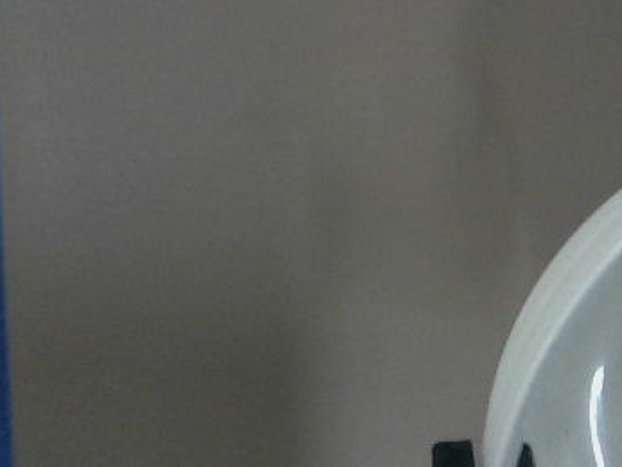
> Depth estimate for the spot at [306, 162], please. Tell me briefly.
Close to 23.9 centimetres.
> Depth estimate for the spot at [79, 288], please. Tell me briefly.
Close to 24.1 centimetres.
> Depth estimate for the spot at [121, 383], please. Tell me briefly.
Close to 24.7 centimetres.
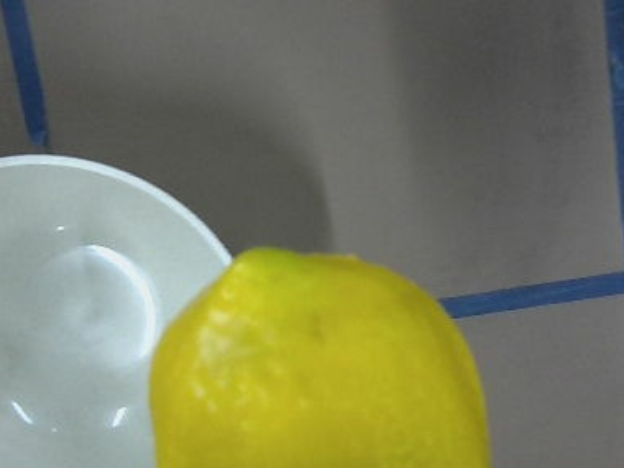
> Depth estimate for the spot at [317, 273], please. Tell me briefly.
Close to 14.3 centimetres.
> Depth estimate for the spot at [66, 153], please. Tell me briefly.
Close to 32.0 centimetres.
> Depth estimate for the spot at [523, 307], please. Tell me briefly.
Close to 34.0 centimetres.
